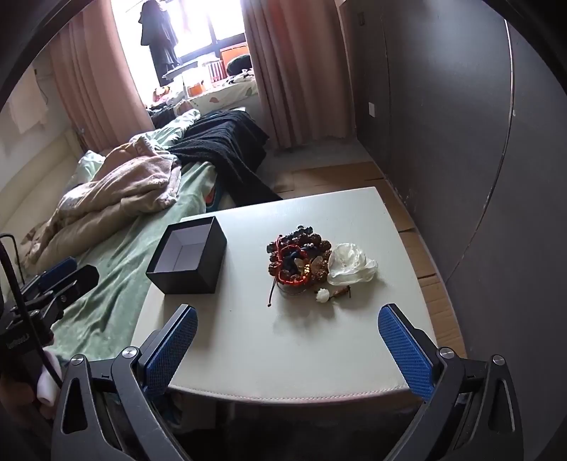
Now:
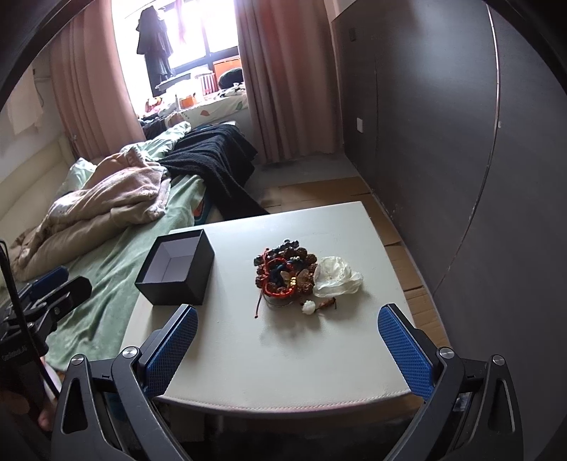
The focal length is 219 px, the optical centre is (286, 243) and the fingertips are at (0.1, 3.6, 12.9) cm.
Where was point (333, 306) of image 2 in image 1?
[348, 295]
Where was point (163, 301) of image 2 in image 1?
[175, 290]
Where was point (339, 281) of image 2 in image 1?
[354, 268]
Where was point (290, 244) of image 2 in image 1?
[304, 230]
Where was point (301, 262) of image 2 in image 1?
[314, 249]
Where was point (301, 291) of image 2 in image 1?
[315, 279]
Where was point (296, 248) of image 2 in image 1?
[310, 235]
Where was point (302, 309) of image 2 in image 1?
[315, 298]
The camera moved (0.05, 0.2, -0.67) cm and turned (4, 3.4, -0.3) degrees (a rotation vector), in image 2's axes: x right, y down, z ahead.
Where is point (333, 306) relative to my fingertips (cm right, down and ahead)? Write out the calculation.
Match in image 1: (348, 295)
Lens distortion: small
With the camera's turn undone = (348, 295) rotated by (-4, -3.4, 0.3) degrees = (335, 311)
Parallax in y = 311 − 306 = 5 px, too small to triangulate
Estimated depth ≈ 27.2 cm
Right of the camera ≈ 6.1 cm
Down from the camera ≈ 8.2 cm
Offset = (right, down, depth) − fingertips = (6.1, 8.2, 27.2) − (0.1, 3.6, 12.9) = (6.0, 4.6, 14.3) cm
Between the fingers? no
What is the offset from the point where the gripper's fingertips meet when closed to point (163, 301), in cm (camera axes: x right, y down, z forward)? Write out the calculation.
Match in image 1: (175, 290)
Lens distortion: too large to triangulate
Estimated depth ≈ 30.1 cm
Right of the camera ≈ -19.6 cm
Down from the camera ≈ 9.1 cm
Offset = (right, down, depth) − fingertips = (-19.6, 9.1, 30.1) − (0.1, 3.6, 12.9) = (-19.7, 5.5, 17.2) cm
Between the fingers? no
